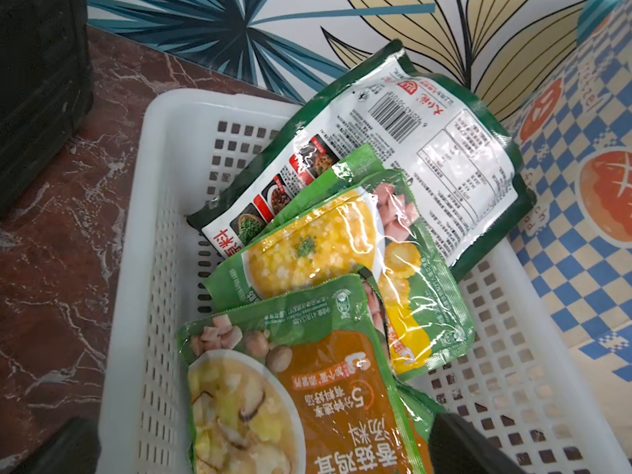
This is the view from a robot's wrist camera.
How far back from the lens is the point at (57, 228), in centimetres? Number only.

25.0

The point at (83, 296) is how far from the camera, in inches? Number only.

9.2

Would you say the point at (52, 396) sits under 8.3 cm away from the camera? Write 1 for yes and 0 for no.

0

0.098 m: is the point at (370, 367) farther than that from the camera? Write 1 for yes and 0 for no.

1

